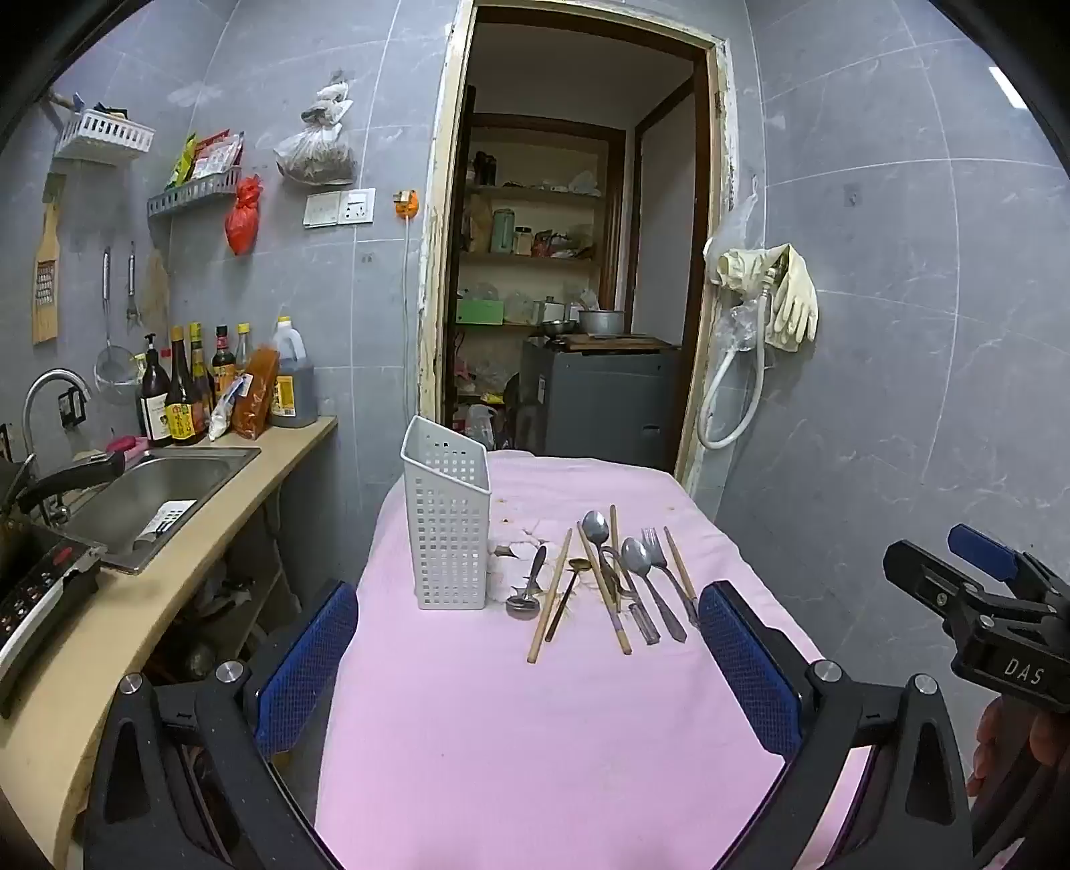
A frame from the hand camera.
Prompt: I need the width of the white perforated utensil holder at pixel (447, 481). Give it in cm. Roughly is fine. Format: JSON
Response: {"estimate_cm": 7}

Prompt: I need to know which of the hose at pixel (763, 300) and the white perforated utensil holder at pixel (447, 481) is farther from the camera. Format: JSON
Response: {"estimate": "hose"}

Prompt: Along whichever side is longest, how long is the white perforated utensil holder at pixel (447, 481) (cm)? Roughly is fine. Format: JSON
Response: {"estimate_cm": 19}

